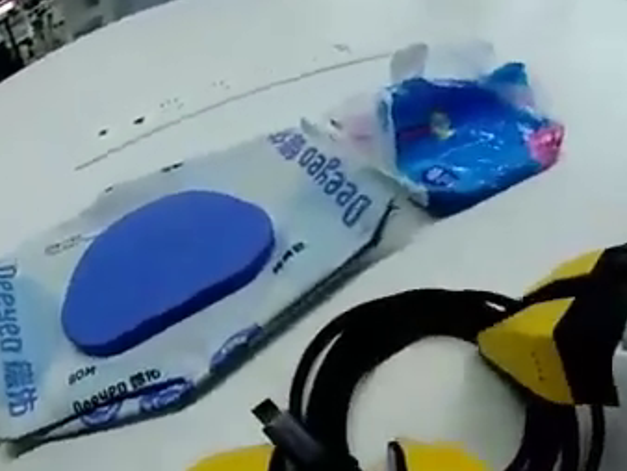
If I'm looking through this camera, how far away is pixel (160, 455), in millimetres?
roughly 122 mm
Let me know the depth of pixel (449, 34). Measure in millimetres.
roughly 380 mm
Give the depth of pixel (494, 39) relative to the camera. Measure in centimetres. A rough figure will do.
roughly 37 cm
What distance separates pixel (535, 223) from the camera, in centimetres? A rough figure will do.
roughly 18 cm
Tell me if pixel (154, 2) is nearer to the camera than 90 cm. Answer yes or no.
no
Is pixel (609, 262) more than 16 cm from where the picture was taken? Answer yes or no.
no
